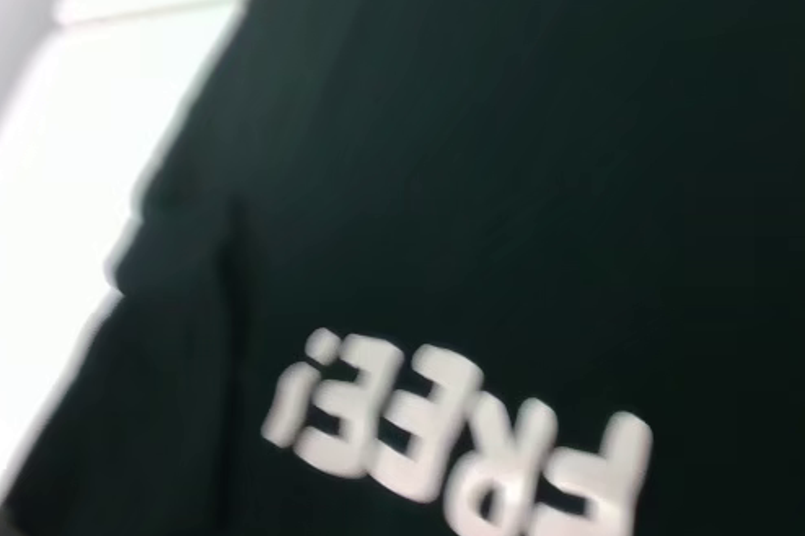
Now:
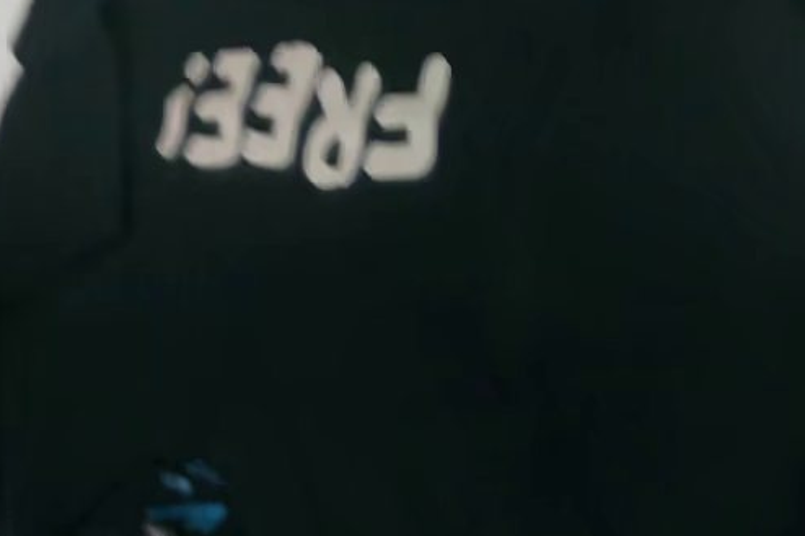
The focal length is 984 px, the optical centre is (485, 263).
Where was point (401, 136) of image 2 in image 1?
[581, 505]
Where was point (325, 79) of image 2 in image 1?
[481, 404]
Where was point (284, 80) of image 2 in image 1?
[429, 392]
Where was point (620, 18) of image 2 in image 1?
out of view
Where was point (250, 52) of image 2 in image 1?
[390, 346]
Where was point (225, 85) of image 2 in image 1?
[356, 378]
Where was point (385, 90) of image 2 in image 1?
[560, 440]
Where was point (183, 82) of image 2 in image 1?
[304, 360]
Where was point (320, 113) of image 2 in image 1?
[473, 446]
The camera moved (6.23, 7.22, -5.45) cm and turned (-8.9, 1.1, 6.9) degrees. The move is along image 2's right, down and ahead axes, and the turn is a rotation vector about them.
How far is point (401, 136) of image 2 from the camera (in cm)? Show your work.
Same point in image 1: (581, 505)
Lens distortion: small
With the camera's turn undone = (581, 505) rotated by (8.9, -1.1, -6.9) degrees = (578, 336)
Parallax in y = 336 - 136 = 200 px
Pixels from centre = 336 - 263 = 73 px
Depth = (focal length * move down - pixels from centre * move ahead) / parallax = (984 * 7.22 - 73 * (-5.45)) / 200 = (7104.48 - (-397.85)) / 200 = 7502.33 / 200 = 37.5 cm
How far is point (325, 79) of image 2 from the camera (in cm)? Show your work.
Same point in image 1: (481, 404)
Lens distortion: small
With the camera's turn undone = (481, 404) rotated by (8.9, -1.1, -6.9) degrees = (470, 251)
Parallax in y = 251 - 79 = 172 px
Pixels from centre = 251 - 263 = -12 px
Depth = (focal length * move down - pixels from centre * move ahead) / parallax = (984 * 7.22 - (-12) * (-5.45)) / 172 = (7104.48 - 65.4) / 172 = 7039.08 / 172 = 40.9 cm
